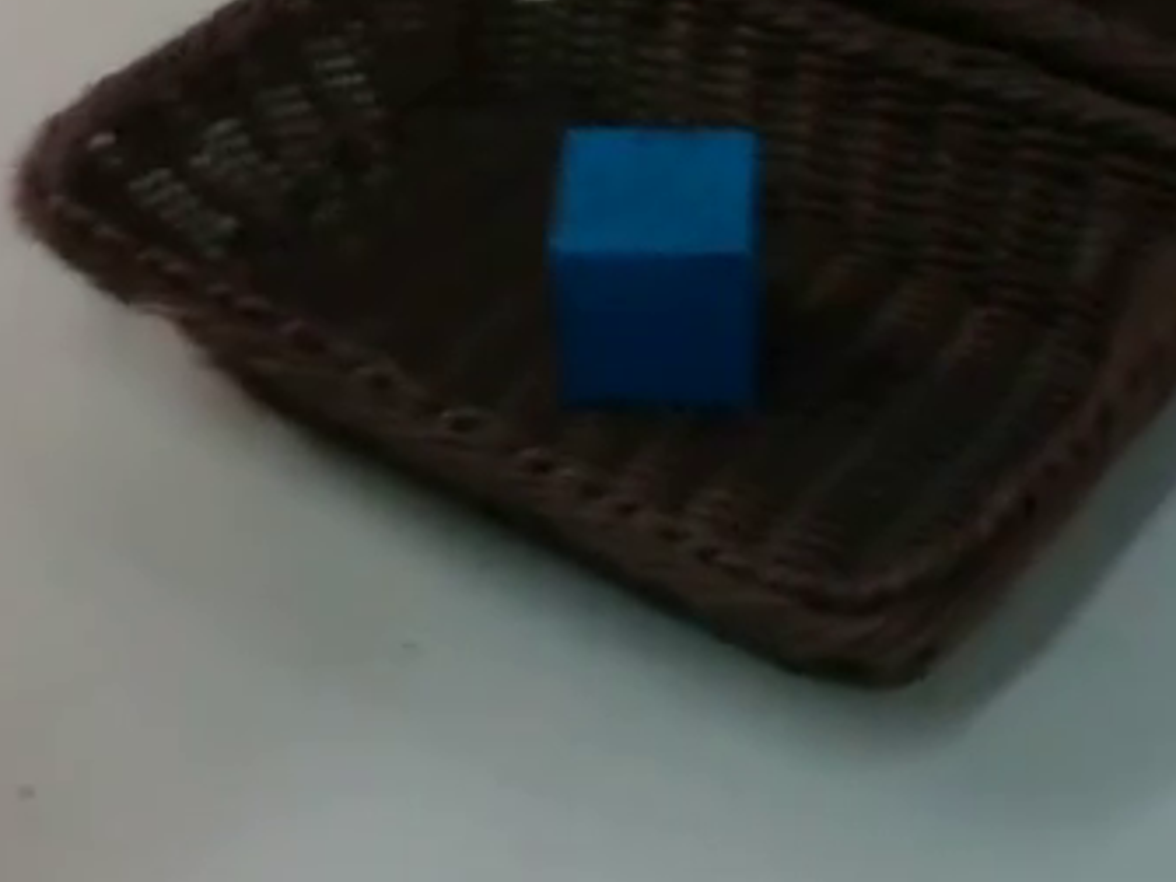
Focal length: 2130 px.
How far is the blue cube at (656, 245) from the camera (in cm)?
53.8
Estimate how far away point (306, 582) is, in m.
0.535
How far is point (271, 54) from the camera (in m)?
0.592
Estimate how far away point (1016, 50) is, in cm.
57.4
